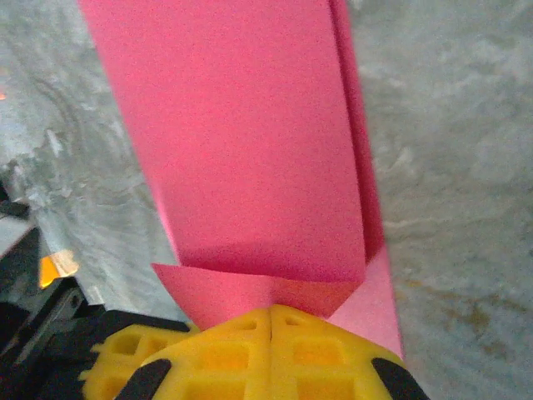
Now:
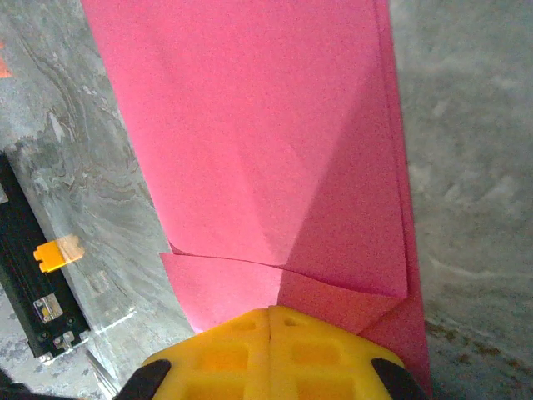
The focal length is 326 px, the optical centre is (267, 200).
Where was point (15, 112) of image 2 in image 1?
[10, 131]
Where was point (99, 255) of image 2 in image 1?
[96, 263]
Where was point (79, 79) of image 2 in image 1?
[78, 97]
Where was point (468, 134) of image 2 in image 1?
[378, 120]
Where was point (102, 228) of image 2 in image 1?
[100, 235]
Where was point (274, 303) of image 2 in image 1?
moved
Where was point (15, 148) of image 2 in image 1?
[8, 168]
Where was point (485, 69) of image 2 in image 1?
[382, 74]
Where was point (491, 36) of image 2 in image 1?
[383, 52]
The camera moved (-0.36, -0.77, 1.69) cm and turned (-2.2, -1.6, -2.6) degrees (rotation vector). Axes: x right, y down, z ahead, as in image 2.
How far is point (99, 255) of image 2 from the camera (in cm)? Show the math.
Match in image 1: (96, 263)
Lens distortion: small
Without the rotation = (96, 263) rotated by (2.2, 1.6, 2.6) degrees = (106, 242)
Parallax in y = 242 − 255 = -13 px
Pixels from centre = 242 − 200 = 42 px
Depth = (focal length × move down − pixels from centre × move ahead) / parallax = (326 × (-0.77) − 42 × 1.69) / (-13) = (-251.02 − 70.98) / (-13) = -322 / (-13) = 24.8 cm
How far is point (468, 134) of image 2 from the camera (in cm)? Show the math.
Match in image 1: (378, 120)
Lens distortion: small
Without the rotation = (378, 120) rotated by (2.2, 1.6, 2.6) degrees = (393, 111)
Parallax in x = 393 − 468 = -75 px
Pixels from centre = 393 − 267 = 126 px
Depth = (focal length × move right − pixels from centre × move ahead) / parallax = (326 × (-0.36) − 126 × 1.69) / (-75) = (-117.36 − 212.94) / (-75) = -330.3 / (-75) = 4.4 cm
